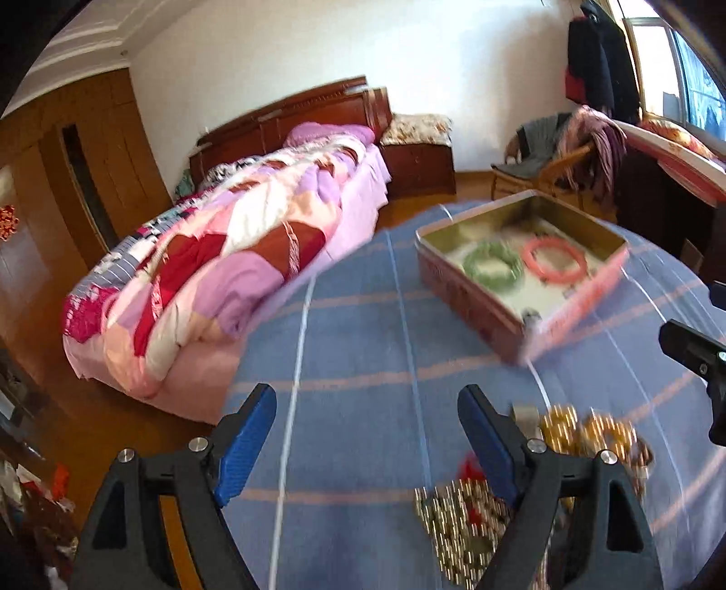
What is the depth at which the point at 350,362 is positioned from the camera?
8.58 inches

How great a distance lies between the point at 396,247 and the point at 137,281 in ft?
2.80

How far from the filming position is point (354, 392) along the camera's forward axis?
197 millimetres

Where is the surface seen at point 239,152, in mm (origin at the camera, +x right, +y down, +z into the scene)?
(-1155, -1465, 2058)

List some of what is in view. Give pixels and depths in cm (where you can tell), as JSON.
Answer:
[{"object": "patchwork quilt", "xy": [218, 254]}, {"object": "pink bangle", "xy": [556, 278]}, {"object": "open pink tin box", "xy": [472, 313], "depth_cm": 21.4}, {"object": "green bangle", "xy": [470, 266]}]

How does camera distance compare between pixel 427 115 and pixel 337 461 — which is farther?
pixel 427 115

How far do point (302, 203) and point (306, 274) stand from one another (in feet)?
0.78

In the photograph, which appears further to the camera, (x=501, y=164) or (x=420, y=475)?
(x=501, y=164)

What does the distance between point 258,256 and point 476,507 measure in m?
0.54

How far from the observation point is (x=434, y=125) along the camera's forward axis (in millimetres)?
1679

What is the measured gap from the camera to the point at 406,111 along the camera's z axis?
1.86 metres

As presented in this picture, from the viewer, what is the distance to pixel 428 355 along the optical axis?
212 mm

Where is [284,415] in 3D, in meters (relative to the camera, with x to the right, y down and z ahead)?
(-0.060, 0.075, 0.189)

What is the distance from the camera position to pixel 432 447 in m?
0.16

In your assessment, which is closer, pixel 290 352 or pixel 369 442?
pixel 369 442

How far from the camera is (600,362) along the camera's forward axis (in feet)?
0.53

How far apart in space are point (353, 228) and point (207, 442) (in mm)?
1045

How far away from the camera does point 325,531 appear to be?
0.12 m
